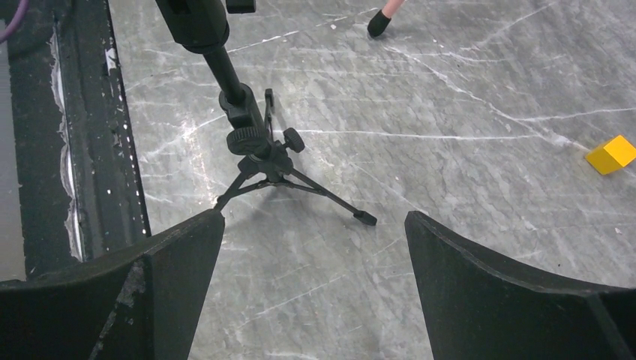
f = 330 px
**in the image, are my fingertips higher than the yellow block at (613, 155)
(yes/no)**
no

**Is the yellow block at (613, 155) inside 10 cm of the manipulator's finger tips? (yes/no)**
no

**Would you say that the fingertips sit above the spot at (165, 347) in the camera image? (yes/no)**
yes

